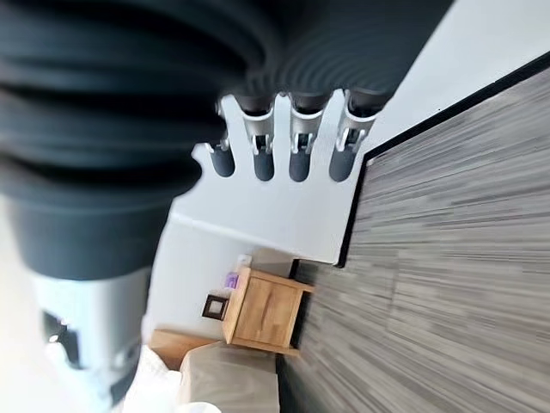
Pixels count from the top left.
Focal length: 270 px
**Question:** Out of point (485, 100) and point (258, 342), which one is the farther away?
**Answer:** Point (258, 342)

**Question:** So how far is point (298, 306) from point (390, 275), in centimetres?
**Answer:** ~66.7 cm

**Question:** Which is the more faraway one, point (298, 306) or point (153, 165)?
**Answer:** Point (298, 306)

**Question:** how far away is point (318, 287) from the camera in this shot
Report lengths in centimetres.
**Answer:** ~136.6 cm

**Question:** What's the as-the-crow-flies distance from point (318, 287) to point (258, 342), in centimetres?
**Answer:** ~39.8 cm

